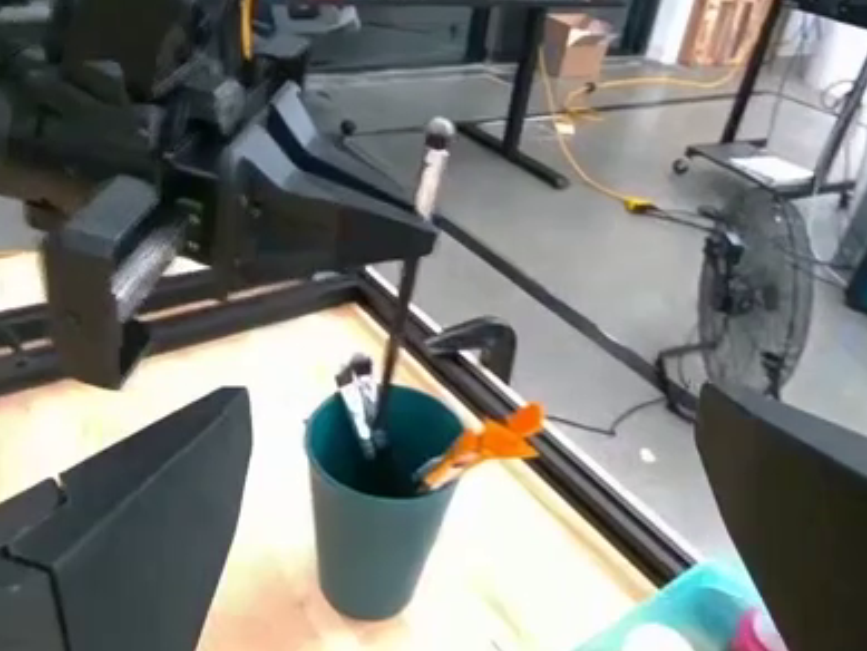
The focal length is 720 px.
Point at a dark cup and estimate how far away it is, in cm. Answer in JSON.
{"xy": [377, 520], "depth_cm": 32.4}
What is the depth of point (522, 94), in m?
3.357
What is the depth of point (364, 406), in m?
0.375
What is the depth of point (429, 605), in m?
0.396
